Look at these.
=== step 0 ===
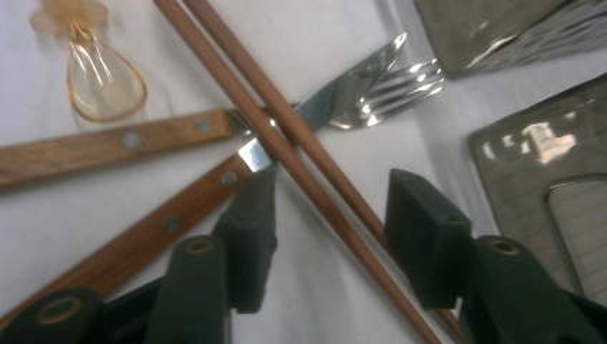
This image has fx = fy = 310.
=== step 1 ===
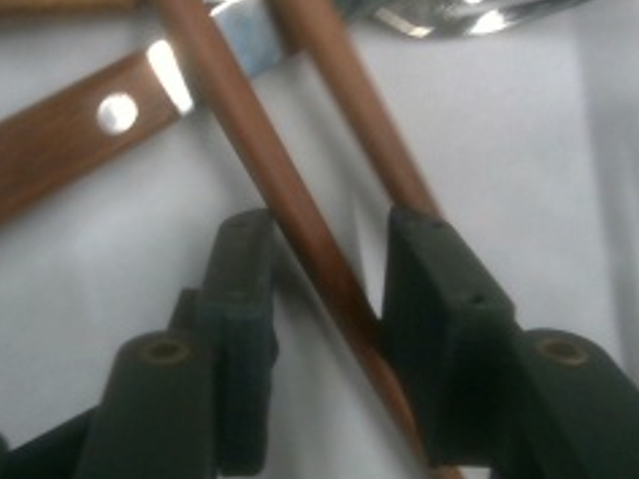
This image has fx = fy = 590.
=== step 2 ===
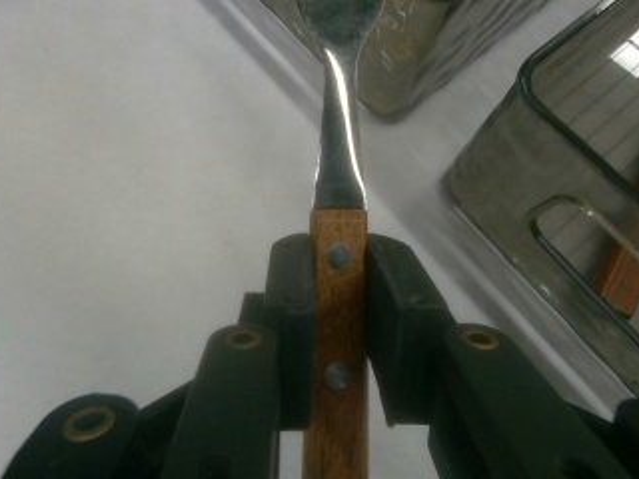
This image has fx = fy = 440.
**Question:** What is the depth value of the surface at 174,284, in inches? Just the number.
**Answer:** 7.0

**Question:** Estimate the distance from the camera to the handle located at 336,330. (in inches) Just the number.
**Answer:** 3.3

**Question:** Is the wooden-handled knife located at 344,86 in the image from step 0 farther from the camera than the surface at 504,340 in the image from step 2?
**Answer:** yes

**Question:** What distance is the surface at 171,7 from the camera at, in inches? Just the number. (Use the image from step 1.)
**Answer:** 3.6

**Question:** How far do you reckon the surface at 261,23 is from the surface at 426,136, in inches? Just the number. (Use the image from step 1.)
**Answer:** 1.6

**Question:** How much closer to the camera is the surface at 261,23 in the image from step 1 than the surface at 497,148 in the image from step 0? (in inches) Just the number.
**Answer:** 1.9

